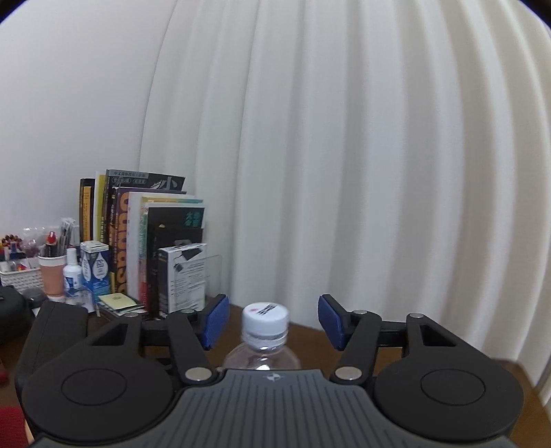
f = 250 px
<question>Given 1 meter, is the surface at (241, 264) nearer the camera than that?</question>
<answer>yes</answer>
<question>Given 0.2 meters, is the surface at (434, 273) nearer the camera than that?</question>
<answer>no</answer>
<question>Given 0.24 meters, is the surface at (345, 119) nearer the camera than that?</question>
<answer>no</answer>
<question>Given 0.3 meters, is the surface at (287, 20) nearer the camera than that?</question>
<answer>no</answer>
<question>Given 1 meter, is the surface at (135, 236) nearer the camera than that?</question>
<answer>yes</answer>
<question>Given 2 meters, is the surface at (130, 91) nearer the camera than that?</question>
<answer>yes</answer>
